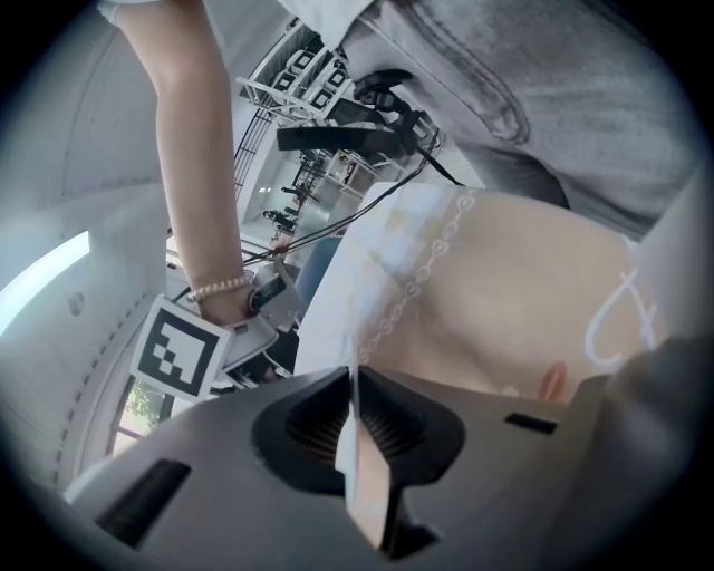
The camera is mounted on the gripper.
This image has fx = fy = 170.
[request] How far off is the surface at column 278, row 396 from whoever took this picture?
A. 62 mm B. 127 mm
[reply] A
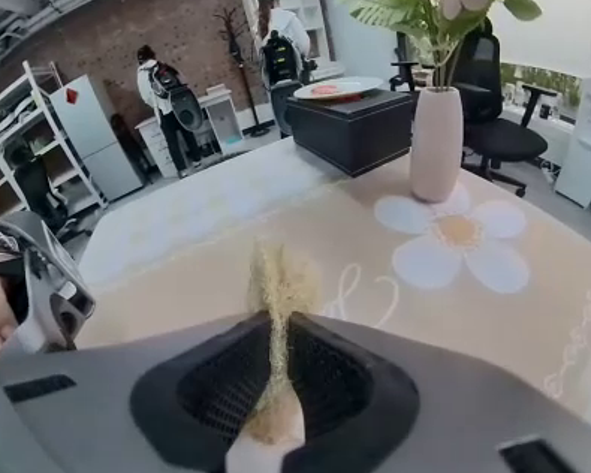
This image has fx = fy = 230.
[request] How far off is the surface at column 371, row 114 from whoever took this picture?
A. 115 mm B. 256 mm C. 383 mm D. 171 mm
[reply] B
